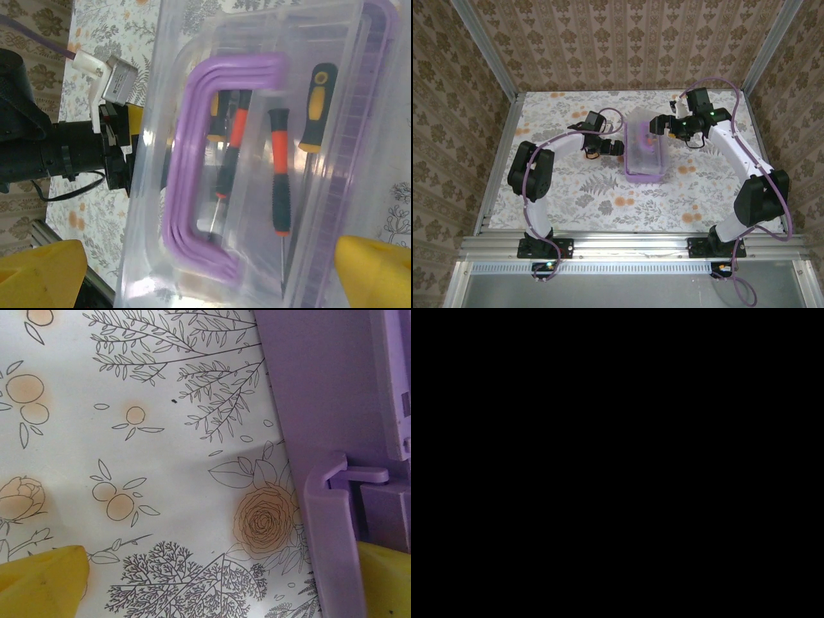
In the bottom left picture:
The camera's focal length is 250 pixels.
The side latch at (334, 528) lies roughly 1.7 inches from the fingertips.
